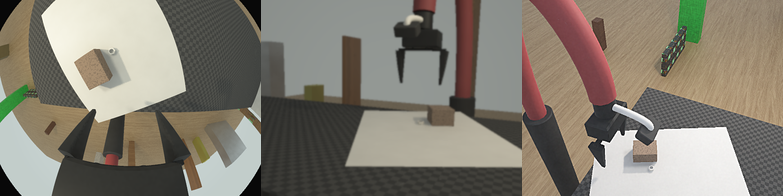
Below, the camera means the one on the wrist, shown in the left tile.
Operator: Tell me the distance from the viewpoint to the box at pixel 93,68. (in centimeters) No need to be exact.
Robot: About 15 cm
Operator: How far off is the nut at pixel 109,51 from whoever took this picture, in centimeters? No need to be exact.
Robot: About 16 cm
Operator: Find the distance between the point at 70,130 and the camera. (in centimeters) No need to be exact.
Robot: About 131 cm
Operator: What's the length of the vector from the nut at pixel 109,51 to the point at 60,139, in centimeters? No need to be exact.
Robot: About 232 cm
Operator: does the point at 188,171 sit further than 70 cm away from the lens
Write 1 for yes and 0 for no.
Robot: 1
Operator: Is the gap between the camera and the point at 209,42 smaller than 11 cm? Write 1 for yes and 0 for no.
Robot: 0
